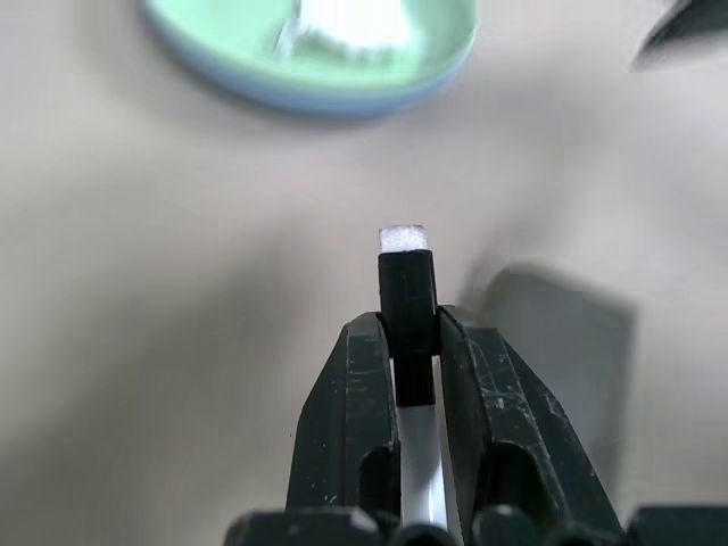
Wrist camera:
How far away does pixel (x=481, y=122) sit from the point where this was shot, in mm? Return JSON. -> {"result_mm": 258}
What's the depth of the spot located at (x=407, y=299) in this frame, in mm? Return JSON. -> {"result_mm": 100}
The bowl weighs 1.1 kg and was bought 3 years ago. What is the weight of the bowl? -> The bowl weighs 1.1 kg.
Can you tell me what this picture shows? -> A black gripper holds a slim black object with a pale tip over a light surface, with a blurry bowl, green inside and blue outside, at the top.
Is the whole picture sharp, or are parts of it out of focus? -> The gripper in front is fairly sharp, while the background is blurry.
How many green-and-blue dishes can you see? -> Just one
